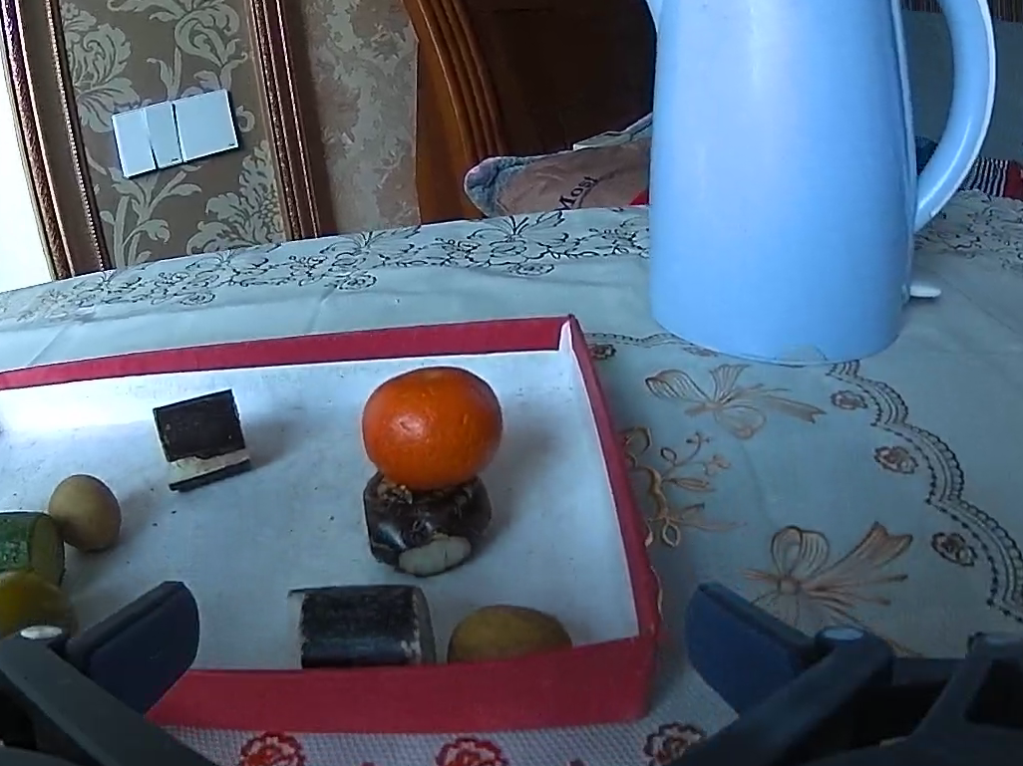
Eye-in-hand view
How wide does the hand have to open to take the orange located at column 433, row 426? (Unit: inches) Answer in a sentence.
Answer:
To grasp the orange located at column 433, row 426, the gripper must open about 1.7 inches.
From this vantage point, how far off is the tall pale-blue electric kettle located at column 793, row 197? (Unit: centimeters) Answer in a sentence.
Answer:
Measured from the camera, the tall pale-blue electric kettle located at column 793, row 197 is 31.4 centimeters away.
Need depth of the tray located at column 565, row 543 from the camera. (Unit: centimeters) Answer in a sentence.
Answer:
Measured from the camera, the tray located at column 565, row 543 is 24.1 centimeters away.
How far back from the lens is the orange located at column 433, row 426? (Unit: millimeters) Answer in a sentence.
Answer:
The camera is separated from the orange located at column 433, row 426 by 220 millimeters.
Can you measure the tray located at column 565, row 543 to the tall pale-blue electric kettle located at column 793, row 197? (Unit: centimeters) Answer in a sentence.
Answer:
The distance from the tray located at column 565, row 543 to the tall pale-blue electric kettle located at column 793, row 197 is 20.5 centimeters.
